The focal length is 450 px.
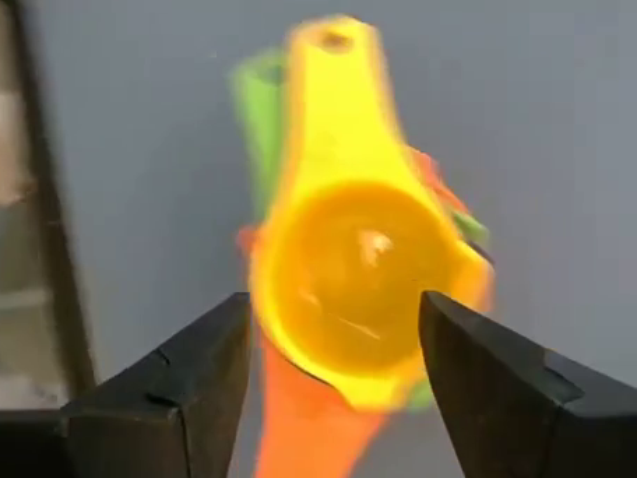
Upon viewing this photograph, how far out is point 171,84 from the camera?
0.248 metres

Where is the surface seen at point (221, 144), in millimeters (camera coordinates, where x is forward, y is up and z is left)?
(242, 50, 52)

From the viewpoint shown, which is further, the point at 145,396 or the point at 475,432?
the point at 475,432

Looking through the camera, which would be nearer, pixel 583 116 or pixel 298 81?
pixel 298 81

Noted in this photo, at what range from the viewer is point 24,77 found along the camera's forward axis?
0.847 ft

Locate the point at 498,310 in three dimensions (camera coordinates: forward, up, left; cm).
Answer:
(21.8, -3.4, -8.5)

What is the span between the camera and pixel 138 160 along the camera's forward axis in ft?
0.812

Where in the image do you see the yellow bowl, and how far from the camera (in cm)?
(347, 276), 16.7 cm

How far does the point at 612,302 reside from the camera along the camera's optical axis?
0.695 ft

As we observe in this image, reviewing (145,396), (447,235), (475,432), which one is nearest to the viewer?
(145,396)

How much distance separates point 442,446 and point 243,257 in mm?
134

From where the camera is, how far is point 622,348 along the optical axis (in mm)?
210

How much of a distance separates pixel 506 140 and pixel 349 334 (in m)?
0.128

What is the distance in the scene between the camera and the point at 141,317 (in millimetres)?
241

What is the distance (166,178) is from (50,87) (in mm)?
91

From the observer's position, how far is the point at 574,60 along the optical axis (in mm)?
221

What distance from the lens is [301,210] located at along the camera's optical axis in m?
0.159

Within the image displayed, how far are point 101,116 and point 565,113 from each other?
9.55 inches
